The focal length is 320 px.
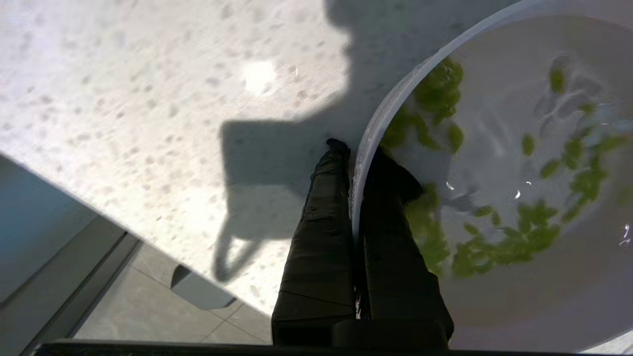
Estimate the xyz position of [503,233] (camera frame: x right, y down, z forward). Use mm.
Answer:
(91, 24, 158)

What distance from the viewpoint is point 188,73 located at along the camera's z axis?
0.375 feet

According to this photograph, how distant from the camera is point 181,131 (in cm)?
12.4

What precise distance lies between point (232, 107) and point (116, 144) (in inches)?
1.92

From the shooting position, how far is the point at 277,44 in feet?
0.367

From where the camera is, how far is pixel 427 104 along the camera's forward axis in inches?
5.12

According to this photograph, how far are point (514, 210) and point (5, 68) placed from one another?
0.215m

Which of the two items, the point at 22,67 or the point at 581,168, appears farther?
the point at 581,168

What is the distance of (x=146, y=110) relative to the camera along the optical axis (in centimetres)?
11.9

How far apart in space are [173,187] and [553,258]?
0.601 feet

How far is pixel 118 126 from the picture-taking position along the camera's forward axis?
4.78 inches

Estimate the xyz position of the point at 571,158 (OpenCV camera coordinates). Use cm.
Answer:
(11.5, -1.1, 14.6)

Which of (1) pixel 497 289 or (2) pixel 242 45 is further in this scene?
(1) pixel 497 289

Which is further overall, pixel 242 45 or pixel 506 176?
pixel 506 176

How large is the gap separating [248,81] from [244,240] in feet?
0.234

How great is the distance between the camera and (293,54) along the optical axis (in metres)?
0.114

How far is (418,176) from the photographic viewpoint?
14.4 centimetres
